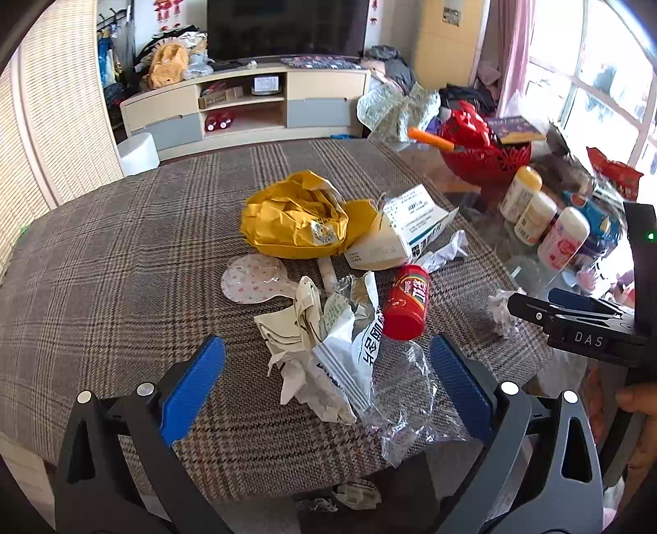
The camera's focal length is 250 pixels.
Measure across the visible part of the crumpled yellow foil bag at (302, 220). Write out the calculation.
True span ≈ 11.1 cm
Edge pixels: (252, 195), (350, 244)
Span in pixels = √((350 − 252)² + (244 − 195)²) = 110 px
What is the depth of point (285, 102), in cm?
122.6
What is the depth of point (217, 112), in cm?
126.1
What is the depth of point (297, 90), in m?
1.16
